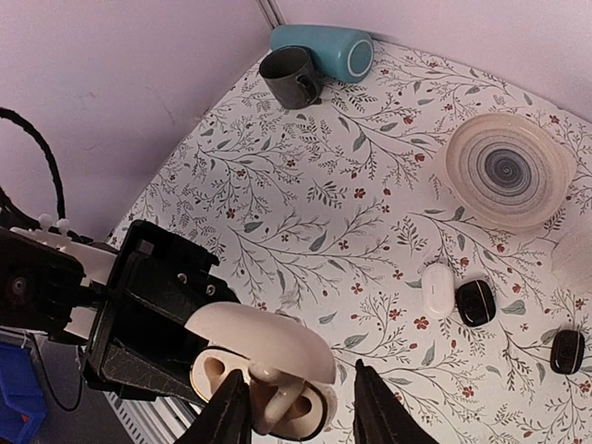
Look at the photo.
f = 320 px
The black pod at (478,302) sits 12 inches from the camera.
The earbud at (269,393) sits 3 inches from the camera.
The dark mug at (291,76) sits 18 inches from the camera.
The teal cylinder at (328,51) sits 19 inches from the camera.
